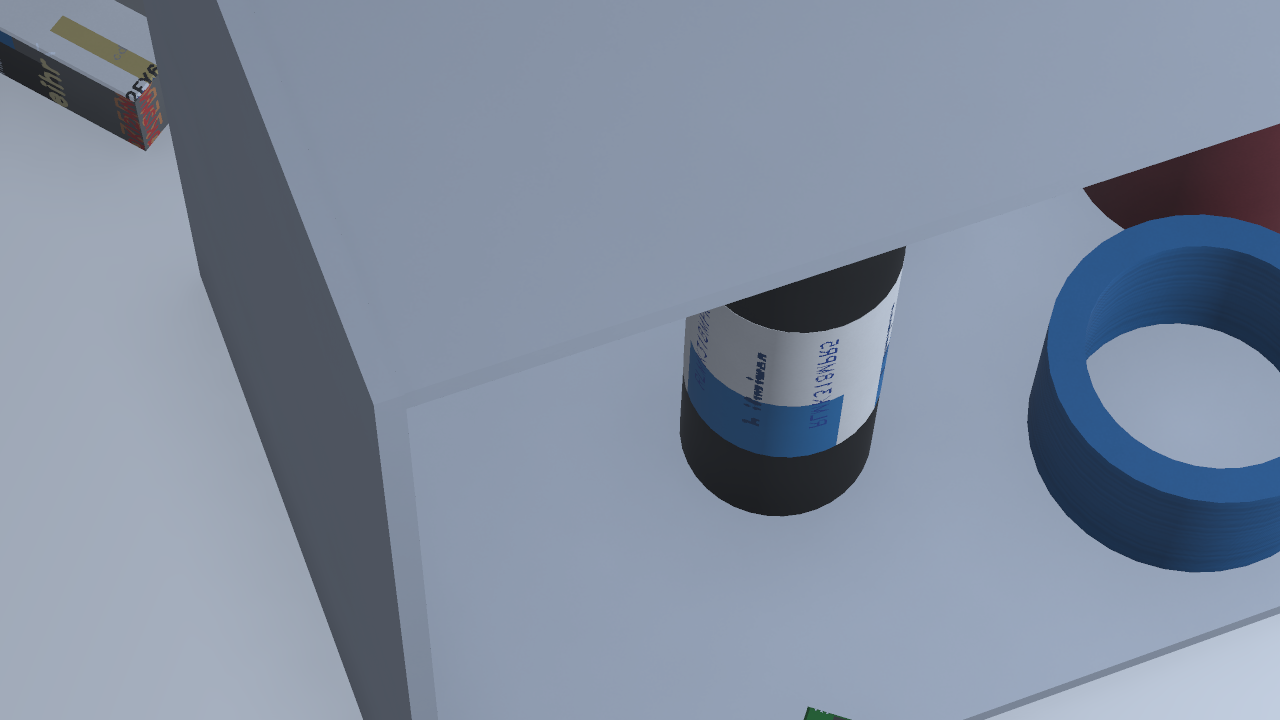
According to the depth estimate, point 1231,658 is 95 cm from the camera.
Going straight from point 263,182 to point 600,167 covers 9 cm.
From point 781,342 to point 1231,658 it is 19 cm.
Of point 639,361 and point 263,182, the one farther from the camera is point 639,361.
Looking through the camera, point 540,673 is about 94 cm away.
